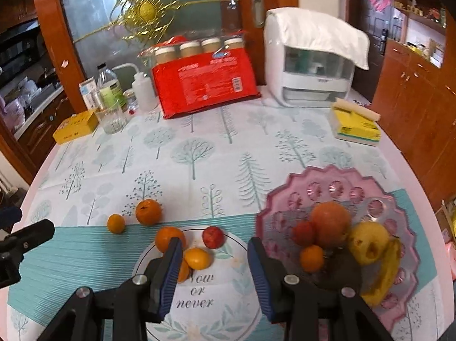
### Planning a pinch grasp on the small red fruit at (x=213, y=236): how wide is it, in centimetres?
3.3

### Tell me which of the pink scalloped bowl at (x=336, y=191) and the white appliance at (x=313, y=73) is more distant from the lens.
white appliance

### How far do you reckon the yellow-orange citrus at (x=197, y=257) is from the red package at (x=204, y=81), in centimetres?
43.8

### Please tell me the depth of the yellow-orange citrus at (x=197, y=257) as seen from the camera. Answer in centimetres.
25.9

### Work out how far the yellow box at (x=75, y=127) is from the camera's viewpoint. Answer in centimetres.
52.2

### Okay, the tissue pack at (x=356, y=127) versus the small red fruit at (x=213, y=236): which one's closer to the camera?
small red fruit

